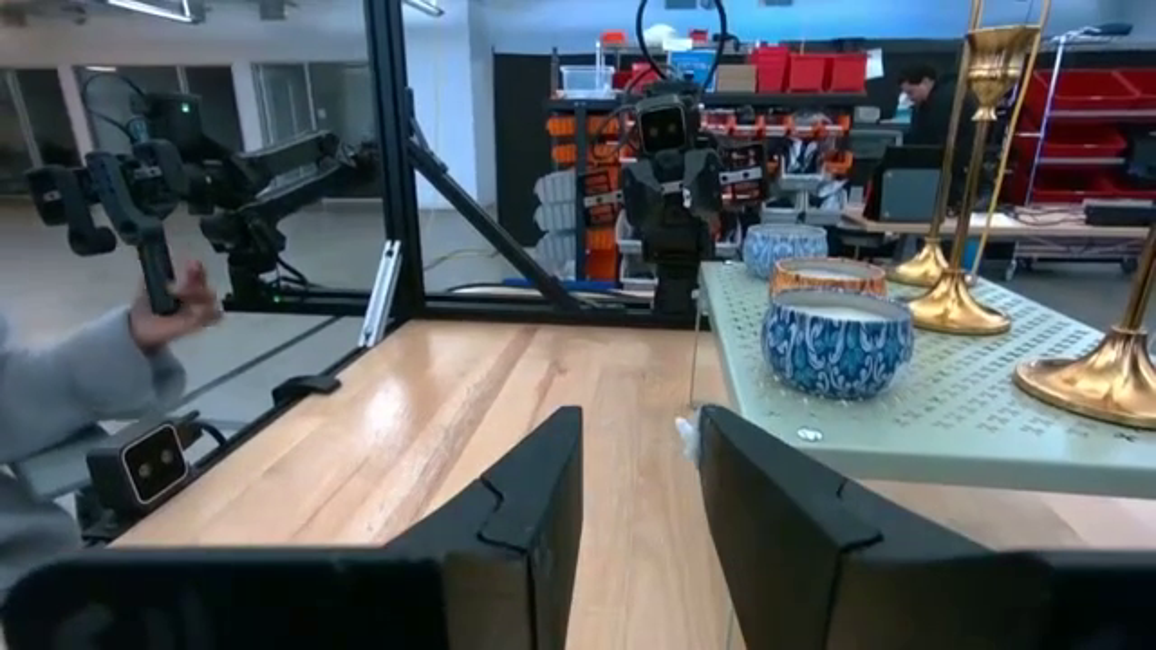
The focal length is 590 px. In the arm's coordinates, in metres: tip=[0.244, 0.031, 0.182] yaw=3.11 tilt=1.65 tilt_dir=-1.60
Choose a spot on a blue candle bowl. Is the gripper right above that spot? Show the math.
Blue candle bowl: at (777, 242)
Spot straight below the gripper: below the picture
Gap right in the picture ~ 0.135 m
Gap up in the picture ~ 0.335 m
Picture right, in the arm's axes = (cos(yaw), sin(yaw)) = (cos(3.11), sin(3.11)) = (-1.000, 0.032)
Picture up, in the arm's axes = (-sin(yaw), cos(yaw)) = (-0.032, -1.000)
Move = gap right * picture right + gap up * picture up = 0.135 * (-1.000, 0.032) + 0.335 * (-0.032, -1.000) = (-0.146, -0.331) m
Target = tip + move = (0.244, 0.031) + (-0.146, -0.331) = (0.098, -0.300) m
Length of the move = sqrt((-0.146)**2 + (-0.331)**2) = 0.362 m
Lined up (within 0.02 m)? 0.362 >= 0.02, so no
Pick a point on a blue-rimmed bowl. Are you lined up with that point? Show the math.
Blue-rimmed bowl: at (837, 333)
Spot straight below the gripper: below the picture
Gap right in the picture ~ 0.092 m
Gap up in the picture ~ 0.125 m
Picture right, in the arm's axes = (cos(yaw), sin(yaw)) = (cos(3.11), sin(3.11)) = (-1.000, 0.032)
Picture up, in the arm's axes = (-sin(yaw), cos(yaw)) = (-0.032, -1.000)
Move = gap right * picture right + gap up * picture up = 0.092 * (-1.000, 0.032) + 0.125 * (-0.032, -1.000) = (-0.096, -0.122) m
Target = tip + move = (0.244, 0.031) + (-0.096, -0.122) = (0.148, -0.091) m
Length of the move = sqrt((-0.096)**2 + (-0.122)**2) = 0.155 m
Lined up (within 0.02 m)? 0.155 >= 0.02, so no
